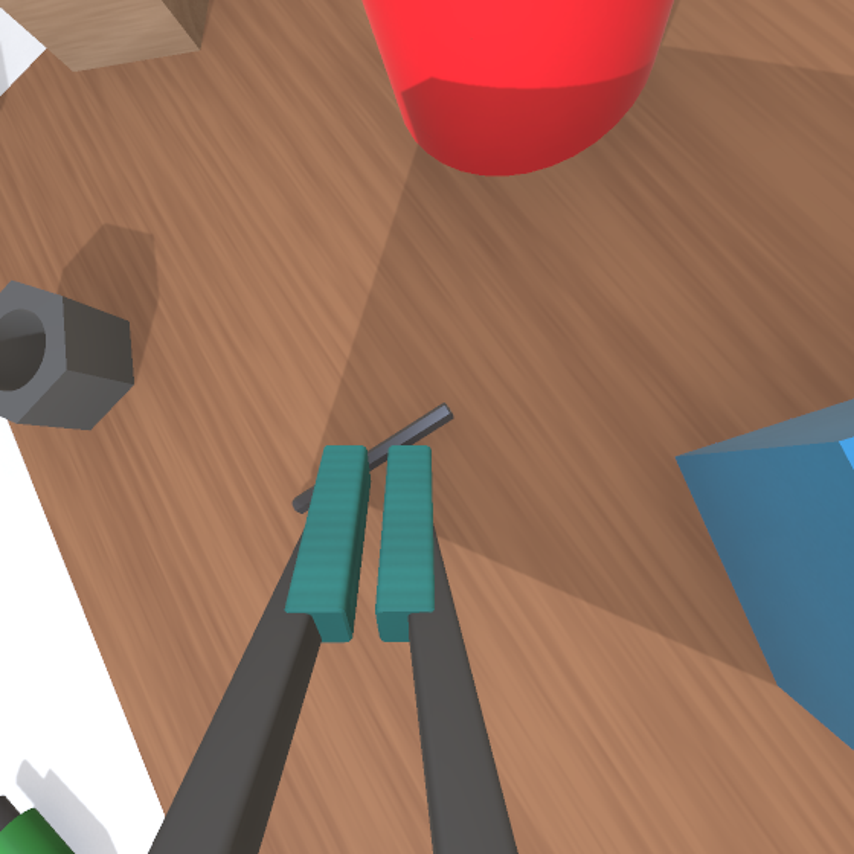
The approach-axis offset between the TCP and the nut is 1.1 in.
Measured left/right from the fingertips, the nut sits 3.5 in to the left.
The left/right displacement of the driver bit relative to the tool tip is 0.2 in to the right.
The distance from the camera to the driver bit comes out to 4.1 in.
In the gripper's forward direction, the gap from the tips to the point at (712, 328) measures 0.6 in.
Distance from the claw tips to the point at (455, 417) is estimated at 0.9 in.
